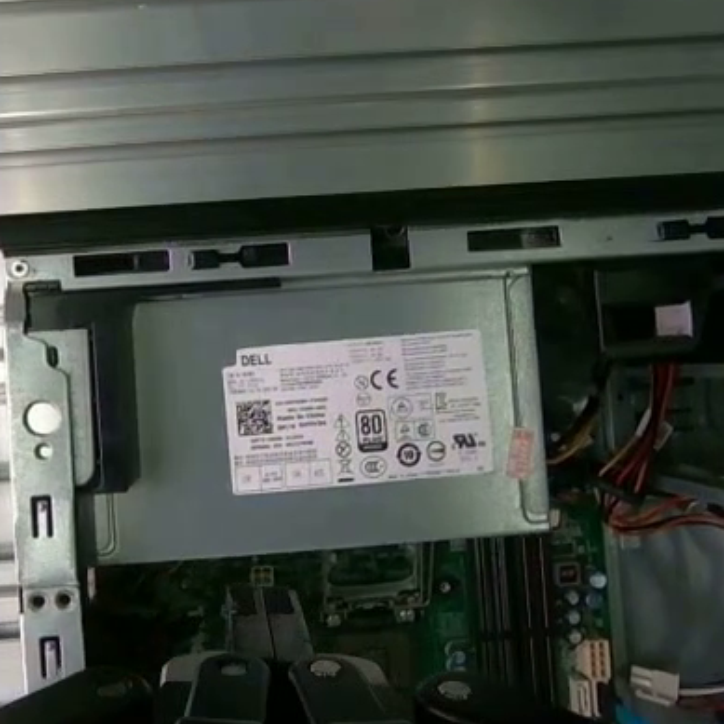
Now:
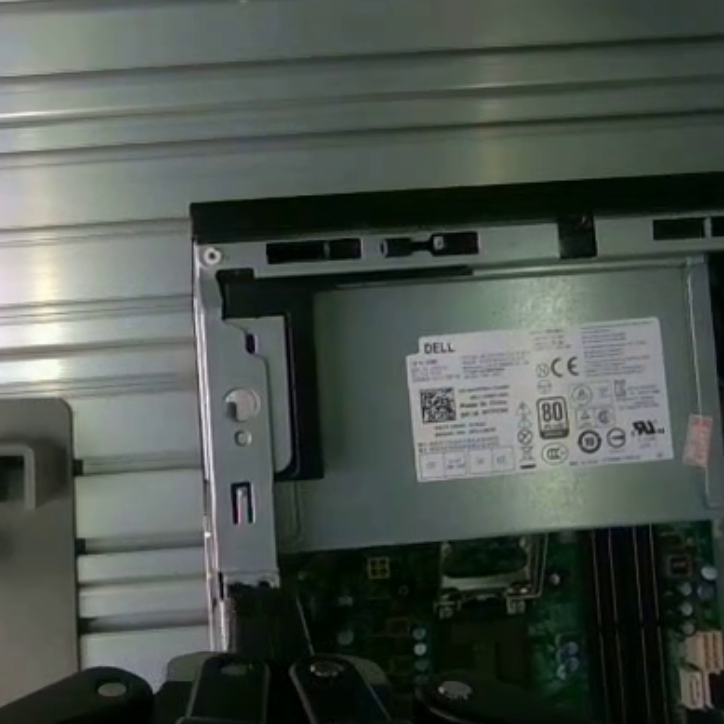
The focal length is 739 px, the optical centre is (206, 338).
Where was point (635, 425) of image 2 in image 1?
[455, 438]
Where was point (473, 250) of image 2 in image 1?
[283, 262]
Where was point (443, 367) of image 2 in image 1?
[260, 379]
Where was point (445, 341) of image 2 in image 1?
[263, 353]
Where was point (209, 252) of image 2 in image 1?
[16, 264]
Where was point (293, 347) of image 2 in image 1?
[97, 360]
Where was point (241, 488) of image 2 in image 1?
[41, 502]
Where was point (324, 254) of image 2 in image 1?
[133, 266]
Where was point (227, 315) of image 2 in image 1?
[29, 329]
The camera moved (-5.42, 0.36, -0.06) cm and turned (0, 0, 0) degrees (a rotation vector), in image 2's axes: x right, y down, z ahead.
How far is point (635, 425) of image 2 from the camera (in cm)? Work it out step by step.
Match in image 1: (455, 438)
Lens distortion: small
With the camera's turn undone = (455, 438) rotated by (0, 0, 0) degrees = (455, 438)
Disparity in x = 455 − 635 = -180 px
Pixels from centre = 455 − 206 = 249 px
Depth = (focal length × move right − pixels from centre × move ahead) ÷ disparity = (739 × (-5.42) − 249 × (-0.06)) ÷ (-180) = (-4005.38 − (-14.94)) ÷ (-180) = -3990.44 ÷ (-180) = 22.2 cm
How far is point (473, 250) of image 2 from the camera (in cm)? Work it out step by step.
Match in image 1: (283, 262)
Lens distortion: small
With the camera's turn undone = (283, 262) rotated by (0, 0, 0) degrees = (283, 262)
Disparity in x = 283 − 473 = -190 px
Pixels from centre = 283 − 206 = 77 px
Depth = (focal length × move right − pixels from centre × move ahead) ÷ disparity = (739 × (-5.42) − 77 × (-0.06)) ÷ (-190) = (-4005.38 − (-4.62)) ÷ (-190) = -4000.76 ÷ (-190) = 21.1 cm
